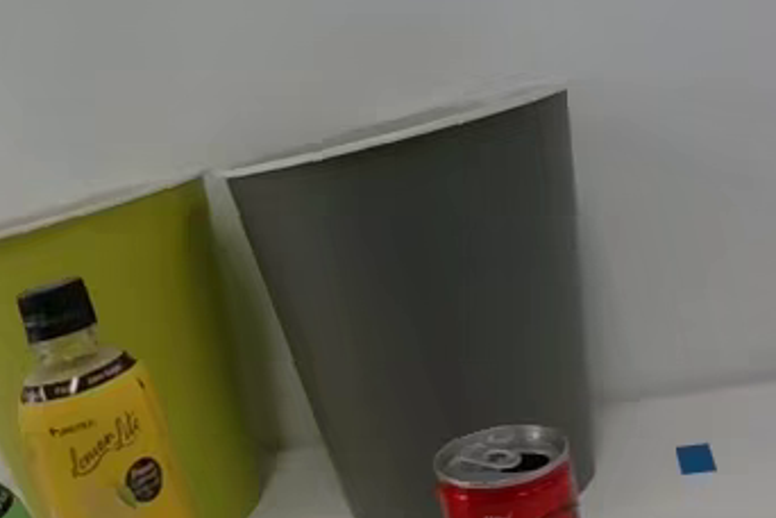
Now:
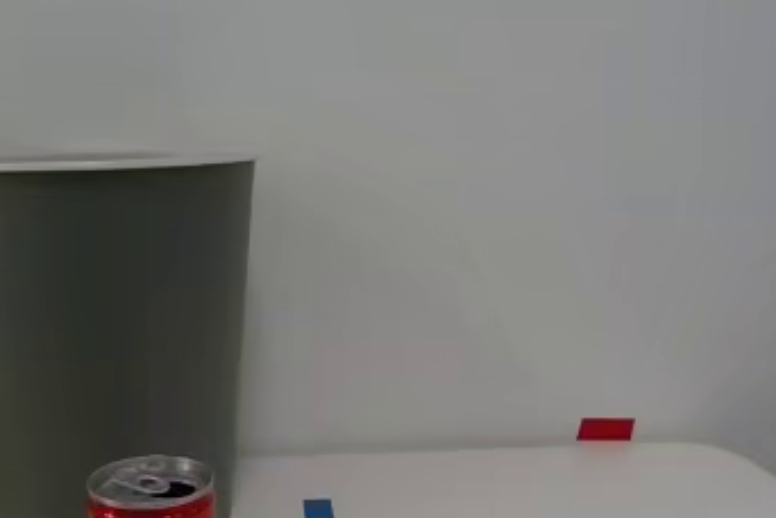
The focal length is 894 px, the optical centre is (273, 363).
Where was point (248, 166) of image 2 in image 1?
[559, 99]
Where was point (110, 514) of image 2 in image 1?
[461, 494]
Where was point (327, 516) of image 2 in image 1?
[707, 464]
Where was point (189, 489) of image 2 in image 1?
[542, 460]
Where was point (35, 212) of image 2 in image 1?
[344, 196]
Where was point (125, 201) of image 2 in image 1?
[432, 165]
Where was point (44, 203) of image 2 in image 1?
[352, 185]
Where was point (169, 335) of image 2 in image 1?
[499, 294]
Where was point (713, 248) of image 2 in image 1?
out of view
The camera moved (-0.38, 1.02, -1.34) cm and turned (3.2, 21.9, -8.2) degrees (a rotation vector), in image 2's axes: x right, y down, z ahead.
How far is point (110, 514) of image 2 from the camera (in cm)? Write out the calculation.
In image 1: (461, 494)
Lens distortion: small
Corrected for the turn = (461, 494) rotated by (-3.2, -21.9, 8.2) degrees = (92, 547)
Disparity in y = 547 - 514 = 33 px
Pixels from centre = 547 - 363 = 184 px
Depth = (focal length × move down - pixels from centre × move ahead) / disparity = (894 × 1.02 - 184 × (-1.34)) / 33 = (911.88 - (-246.56)) / 33 = 1158.44 / 33 = 35.1 cm
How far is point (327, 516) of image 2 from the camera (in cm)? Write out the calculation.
In image 1: (707, 464)
Lens distortion: small
Corrected for the turn = (707, 464) rotated by (-3.2, -21.9, 8.2) degrees = (318, 536)
Disparity in y = 536 - 516 = 20 px
Pixels from centre = 536 - 363 = 173 px
Depth = (focal length × move down - pixels from centre × move ahead) / disparity = (894 × 1.02 - 173 × (-1.34)) / 20 = (911.88 - (-231.82)) / 20 = 1143.7 / 20 = 57.2 cm
